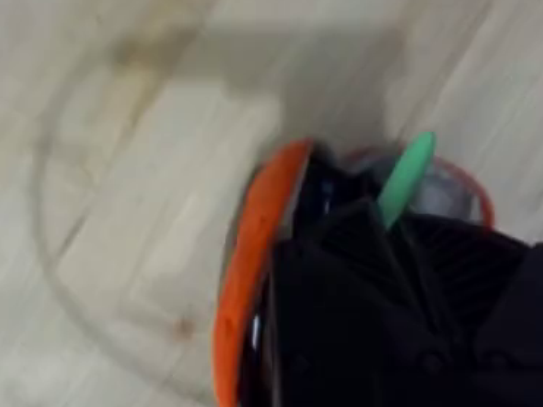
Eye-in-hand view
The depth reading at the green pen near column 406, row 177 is 195 millimetres.
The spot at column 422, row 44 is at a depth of 312 millimetres.
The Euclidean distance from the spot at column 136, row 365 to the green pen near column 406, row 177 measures 202 millimetres.
